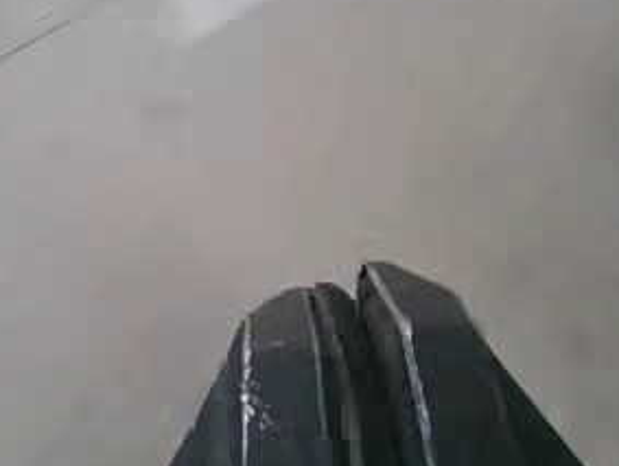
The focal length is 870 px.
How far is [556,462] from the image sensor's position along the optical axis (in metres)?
0.07

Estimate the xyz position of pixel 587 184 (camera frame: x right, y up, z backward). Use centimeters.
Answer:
(4.8, 0.8, -15.3)

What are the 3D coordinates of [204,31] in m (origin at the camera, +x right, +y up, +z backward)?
(-0.023, 0.045, -0.192)

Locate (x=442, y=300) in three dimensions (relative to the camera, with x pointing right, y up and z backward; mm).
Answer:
(12, -6, -78)

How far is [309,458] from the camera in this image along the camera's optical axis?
2.47 inches

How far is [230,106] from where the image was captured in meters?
0.18

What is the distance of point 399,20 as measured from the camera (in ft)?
0.61

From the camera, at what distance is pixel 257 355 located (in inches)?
2.86

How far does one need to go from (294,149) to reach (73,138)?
4.6 centimetres

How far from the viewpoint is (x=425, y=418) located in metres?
0.07

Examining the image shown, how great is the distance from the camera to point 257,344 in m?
0.07

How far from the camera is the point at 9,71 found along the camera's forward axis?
19.1 cm

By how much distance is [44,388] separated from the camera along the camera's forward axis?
137mm
